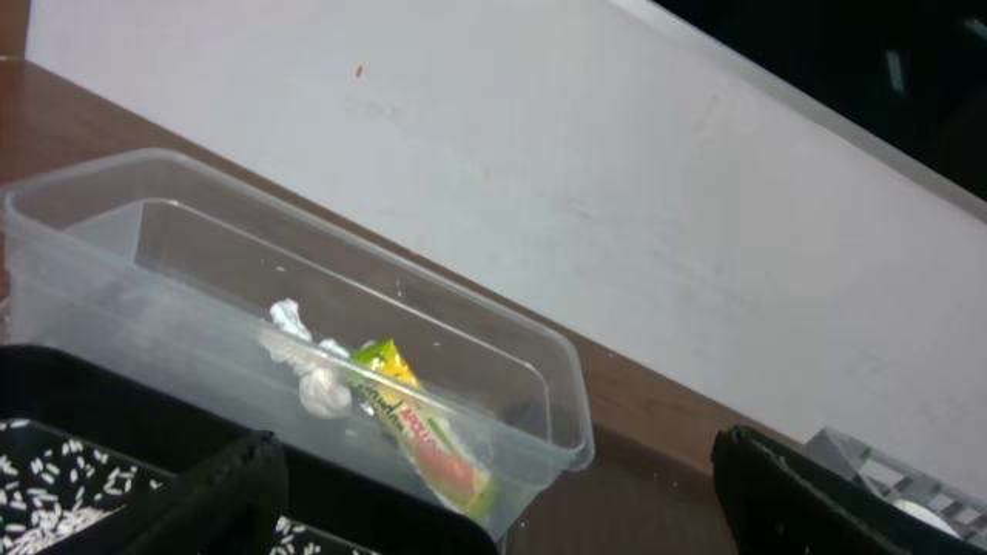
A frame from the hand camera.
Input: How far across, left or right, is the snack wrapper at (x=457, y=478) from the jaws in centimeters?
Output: Left by 2.0 centimetres.
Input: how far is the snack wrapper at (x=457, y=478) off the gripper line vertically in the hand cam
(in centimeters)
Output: Down by 14.4 centimetres.
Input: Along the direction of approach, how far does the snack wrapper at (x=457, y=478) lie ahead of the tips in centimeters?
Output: 12.4 centimetres.
